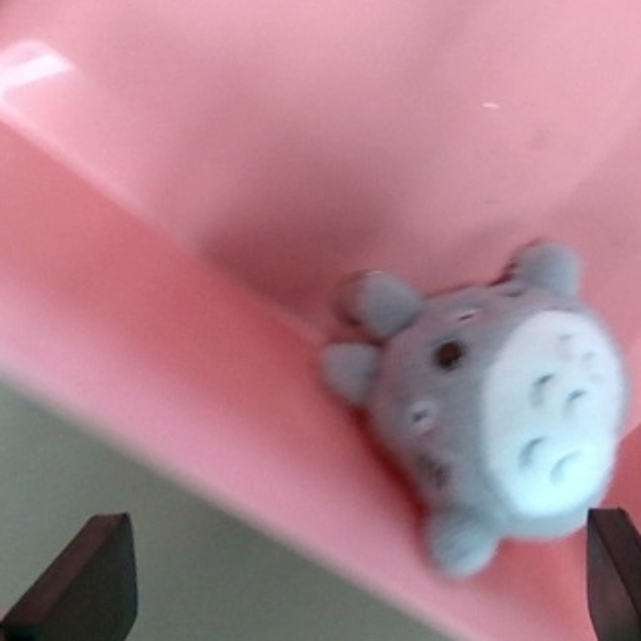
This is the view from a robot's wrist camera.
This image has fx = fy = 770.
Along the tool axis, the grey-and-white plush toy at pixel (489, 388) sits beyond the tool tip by 8.5 centimeters.
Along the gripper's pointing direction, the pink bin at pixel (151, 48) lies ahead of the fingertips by 10.1 centimeters.
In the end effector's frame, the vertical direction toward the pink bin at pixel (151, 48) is up.
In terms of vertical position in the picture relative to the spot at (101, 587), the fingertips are further up.
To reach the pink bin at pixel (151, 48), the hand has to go left.
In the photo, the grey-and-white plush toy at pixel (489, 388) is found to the right of the gripper.
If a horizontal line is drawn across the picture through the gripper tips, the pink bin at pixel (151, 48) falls above it.
